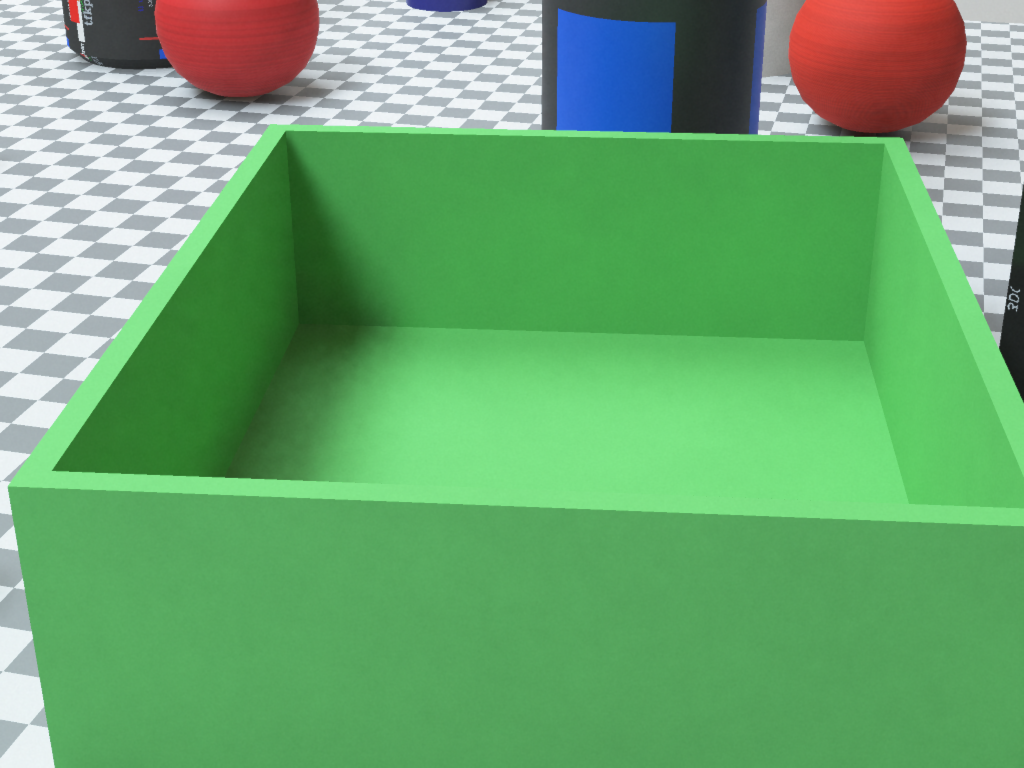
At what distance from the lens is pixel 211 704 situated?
28.0cm

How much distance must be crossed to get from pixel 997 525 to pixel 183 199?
38.2 cm

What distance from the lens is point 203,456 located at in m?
0.363

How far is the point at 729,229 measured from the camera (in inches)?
17.28

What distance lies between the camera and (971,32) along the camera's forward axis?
2.556 feet

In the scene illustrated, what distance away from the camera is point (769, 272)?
17.47 inches

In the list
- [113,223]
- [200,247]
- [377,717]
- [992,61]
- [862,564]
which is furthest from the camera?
[992,61]

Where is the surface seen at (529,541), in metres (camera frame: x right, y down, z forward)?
(0.003, 0.026, 0.259)

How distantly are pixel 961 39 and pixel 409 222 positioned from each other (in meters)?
0.274

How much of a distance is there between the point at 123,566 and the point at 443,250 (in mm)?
199

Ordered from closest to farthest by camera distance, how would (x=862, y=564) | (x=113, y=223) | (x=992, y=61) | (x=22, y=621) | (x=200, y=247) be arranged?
(x=862, y=564)
(x=22, y=621)
(x=200, y=247)
(x=113, y=223)
(x=992, y=61)

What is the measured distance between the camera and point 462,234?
17.56 inches

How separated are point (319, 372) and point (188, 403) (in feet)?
0.285

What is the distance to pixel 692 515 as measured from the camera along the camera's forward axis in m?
0.254

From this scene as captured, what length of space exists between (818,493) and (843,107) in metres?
0.278

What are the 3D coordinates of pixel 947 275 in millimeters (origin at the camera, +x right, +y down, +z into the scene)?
(94, -23, 342)

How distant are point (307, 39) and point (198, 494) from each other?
43.7cm

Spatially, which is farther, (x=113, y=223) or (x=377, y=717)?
(x=113, y=223)

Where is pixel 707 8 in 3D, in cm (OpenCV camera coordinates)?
(5.6, -10.7, 45.0)

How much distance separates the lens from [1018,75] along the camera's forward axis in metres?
0.709

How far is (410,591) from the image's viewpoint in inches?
10.45

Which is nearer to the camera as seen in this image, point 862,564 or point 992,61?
point 862,564
